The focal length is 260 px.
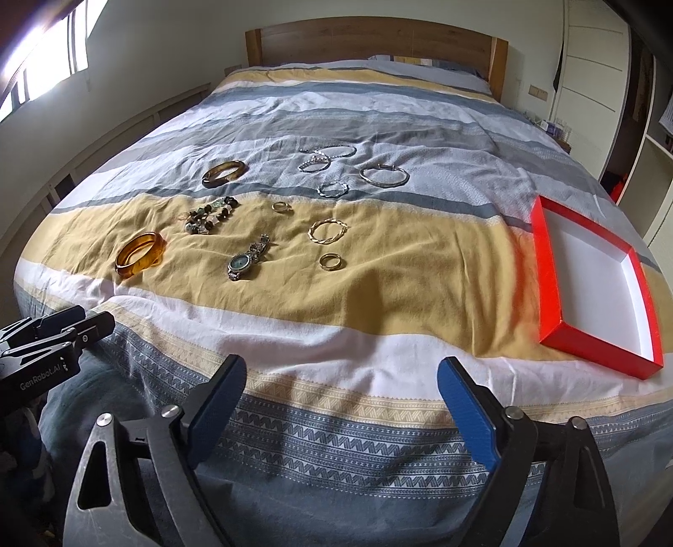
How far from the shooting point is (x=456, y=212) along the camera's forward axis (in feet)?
0.93

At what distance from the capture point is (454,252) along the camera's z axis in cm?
24.2

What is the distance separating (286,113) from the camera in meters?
0.58

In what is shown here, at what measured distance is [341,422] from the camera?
5.94 inches

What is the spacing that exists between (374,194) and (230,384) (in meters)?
0.28

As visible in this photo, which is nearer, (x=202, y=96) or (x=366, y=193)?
(x=366, y=193)

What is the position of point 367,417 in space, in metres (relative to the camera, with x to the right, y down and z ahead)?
(0.016, 0.084, 0.152)

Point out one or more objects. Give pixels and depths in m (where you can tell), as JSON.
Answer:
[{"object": "wooden headboard", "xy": [374, 40]}, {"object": "window", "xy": [46, 59]}, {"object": "striped duvet", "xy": [337, 109], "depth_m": 0.589}]

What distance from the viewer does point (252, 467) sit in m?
0.14

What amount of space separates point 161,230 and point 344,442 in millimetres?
323

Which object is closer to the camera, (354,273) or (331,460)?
(331,460)

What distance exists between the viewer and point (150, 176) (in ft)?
1.28

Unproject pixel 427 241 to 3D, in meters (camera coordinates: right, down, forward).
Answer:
(0.087, -0.046, 0.252)

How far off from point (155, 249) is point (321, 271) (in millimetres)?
206

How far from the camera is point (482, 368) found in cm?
16.2

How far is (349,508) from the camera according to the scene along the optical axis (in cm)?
11.8

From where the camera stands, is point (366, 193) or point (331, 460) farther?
point (366, 193)

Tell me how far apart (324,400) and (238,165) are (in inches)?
15.11
